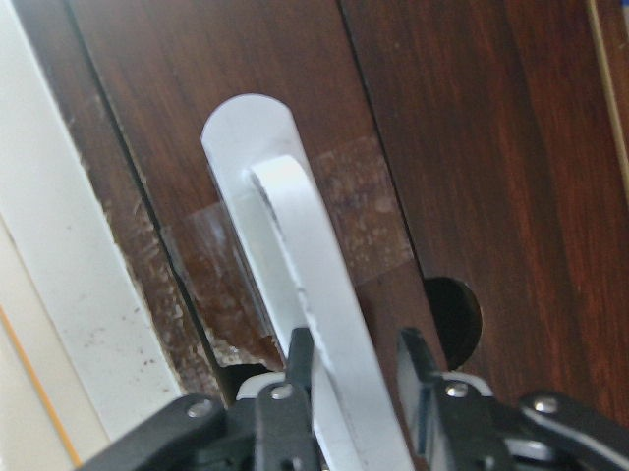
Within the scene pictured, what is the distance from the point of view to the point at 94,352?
0.148 meters

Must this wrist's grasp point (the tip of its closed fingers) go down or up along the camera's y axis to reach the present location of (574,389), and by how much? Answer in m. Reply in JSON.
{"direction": "down", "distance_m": 0.027}

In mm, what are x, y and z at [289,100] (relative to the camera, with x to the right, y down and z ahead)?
(-11, -44, 150)

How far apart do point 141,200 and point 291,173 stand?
0.171 ft

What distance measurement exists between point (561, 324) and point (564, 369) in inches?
0.79

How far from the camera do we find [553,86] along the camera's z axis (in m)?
0.174

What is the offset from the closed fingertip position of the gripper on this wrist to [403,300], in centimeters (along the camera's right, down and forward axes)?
(1.8, -1.4, 1.0)

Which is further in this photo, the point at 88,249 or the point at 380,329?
the point at 380,329

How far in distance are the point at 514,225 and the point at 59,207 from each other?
0.522 feet

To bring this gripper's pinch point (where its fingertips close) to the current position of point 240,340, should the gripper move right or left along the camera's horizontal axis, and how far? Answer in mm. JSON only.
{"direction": "left", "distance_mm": 39}

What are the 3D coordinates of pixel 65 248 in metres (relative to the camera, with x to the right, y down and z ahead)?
(-0.080, 0.005, 0.142)

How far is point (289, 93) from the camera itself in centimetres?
15.0

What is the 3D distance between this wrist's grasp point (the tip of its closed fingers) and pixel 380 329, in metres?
0.014

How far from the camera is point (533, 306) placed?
0.184 meters

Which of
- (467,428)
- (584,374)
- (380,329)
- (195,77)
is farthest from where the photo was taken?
(584,374)

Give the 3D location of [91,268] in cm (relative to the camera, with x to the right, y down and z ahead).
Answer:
(-7.3, 1.1, 14.5)

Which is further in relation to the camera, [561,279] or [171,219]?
[561,279]

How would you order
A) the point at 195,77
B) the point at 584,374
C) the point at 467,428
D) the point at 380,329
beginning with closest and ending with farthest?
the point at 467,428 → the point at 195,77 → the point at 380,329 → the point at 584,374

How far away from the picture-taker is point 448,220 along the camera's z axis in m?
0.171

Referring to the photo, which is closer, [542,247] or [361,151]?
[361,151]

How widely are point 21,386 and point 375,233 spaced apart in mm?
125

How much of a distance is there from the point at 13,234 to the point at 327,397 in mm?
110

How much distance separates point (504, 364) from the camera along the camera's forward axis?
184 millimetres

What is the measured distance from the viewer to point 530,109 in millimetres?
173

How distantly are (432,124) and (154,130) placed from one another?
9.4 cm

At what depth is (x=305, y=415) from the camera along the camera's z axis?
9.5 cm

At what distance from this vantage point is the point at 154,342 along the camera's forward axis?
153mm
